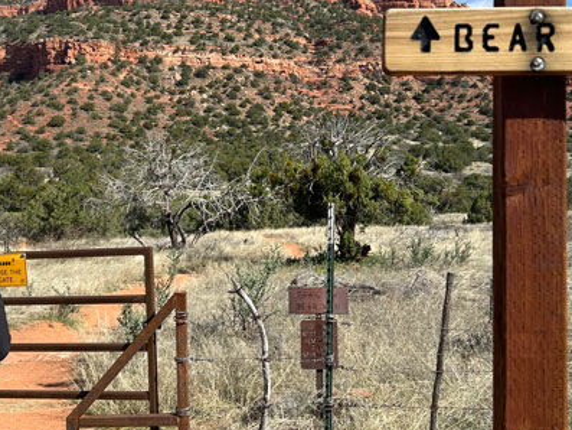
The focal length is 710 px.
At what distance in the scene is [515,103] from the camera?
79.1 inches

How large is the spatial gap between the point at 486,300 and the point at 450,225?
37.4ft

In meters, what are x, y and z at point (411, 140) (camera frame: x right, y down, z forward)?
(7.22, -4.31, 40.51)

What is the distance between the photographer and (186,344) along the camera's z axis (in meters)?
4.47

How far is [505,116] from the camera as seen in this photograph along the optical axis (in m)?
2.00

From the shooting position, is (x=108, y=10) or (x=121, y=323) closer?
(x=121, y=323)

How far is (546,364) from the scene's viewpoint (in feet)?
6.77

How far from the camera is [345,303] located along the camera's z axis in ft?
15.4

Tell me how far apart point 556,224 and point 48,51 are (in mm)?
55104

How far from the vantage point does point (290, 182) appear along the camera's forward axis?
16771 mm

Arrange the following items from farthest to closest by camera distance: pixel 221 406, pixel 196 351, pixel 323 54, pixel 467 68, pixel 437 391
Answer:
pixel 323 54 > pixel 196 351 > pixel 221 406 > pixel 437 391 > pixel 467 68

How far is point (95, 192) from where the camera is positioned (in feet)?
73.5

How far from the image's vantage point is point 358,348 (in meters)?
7.73

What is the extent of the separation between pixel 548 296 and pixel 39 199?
67.5ft

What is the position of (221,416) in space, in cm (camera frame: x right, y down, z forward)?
(-58, 177, 653)

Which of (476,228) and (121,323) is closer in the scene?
(121,323)

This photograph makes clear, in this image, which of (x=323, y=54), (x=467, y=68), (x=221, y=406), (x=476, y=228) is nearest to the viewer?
(x=467, y=68)

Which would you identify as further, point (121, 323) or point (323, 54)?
point (323, 54)

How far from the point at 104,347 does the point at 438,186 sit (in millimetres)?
25278

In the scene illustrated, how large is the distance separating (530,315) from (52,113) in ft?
154

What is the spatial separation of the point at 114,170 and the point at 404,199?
15661 millimetres

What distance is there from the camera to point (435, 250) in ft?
53.1

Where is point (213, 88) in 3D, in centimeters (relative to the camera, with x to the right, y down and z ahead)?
(-518, -911, 5031)
